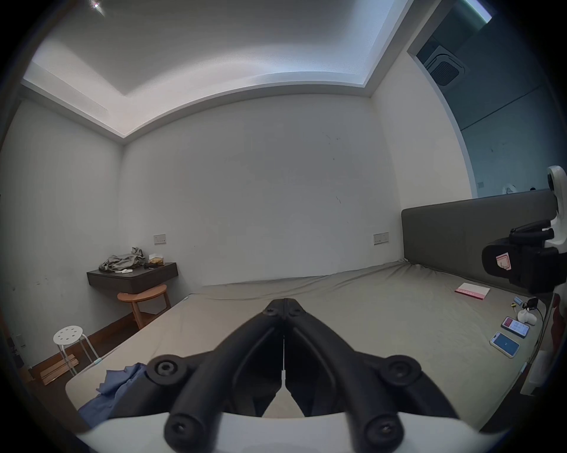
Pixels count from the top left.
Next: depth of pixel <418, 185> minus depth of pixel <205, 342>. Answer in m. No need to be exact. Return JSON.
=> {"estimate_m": 0.5}
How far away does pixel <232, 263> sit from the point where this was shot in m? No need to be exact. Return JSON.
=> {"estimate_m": 1.4}
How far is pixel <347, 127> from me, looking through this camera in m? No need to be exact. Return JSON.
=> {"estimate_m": 1.4}
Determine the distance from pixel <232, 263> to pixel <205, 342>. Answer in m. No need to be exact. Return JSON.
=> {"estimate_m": 0.9}
